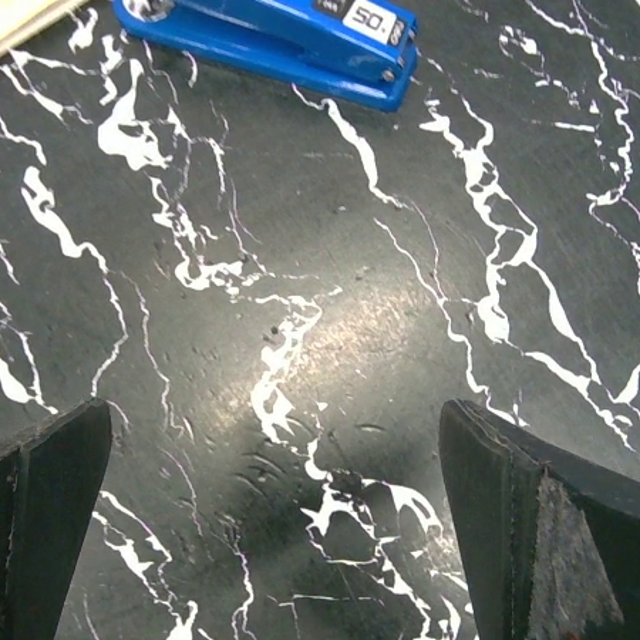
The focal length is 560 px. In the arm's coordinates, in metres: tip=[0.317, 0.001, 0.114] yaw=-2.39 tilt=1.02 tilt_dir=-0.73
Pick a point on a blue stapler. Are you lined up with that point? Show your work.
Blue stapler: at (339, 49)
Going straight down, the gripper lands at: (310, 414)
Gap right in the image ~ 0.016 m
Gap up in the image ~ 0.155 m
Image right, in the arm's axes = (cos(yaw), sin(yaw)) = (cos(-2.39), sin(-2.39)) = (-0.731, -0.683)
Image up, in the arm's axes = (-sin(yaw), cos(yaw)) = (0.683, -0.731)
Move = gap right * image right + gap up * image up = 0.016 * (-0.731, -0.683) + 0.155 * (0.683, -0.731) = (0.094, -0.124) m
Goal = tip + move = (0.317, 0.001) + (0.094, -0.124) = (0.411, -0.123) m
Length of the move = sqrt(0.094**2 + (-0.124)**2) = 0.156 m
Lined up (within 0.02 m)? 0.156 >= 0.02, so no
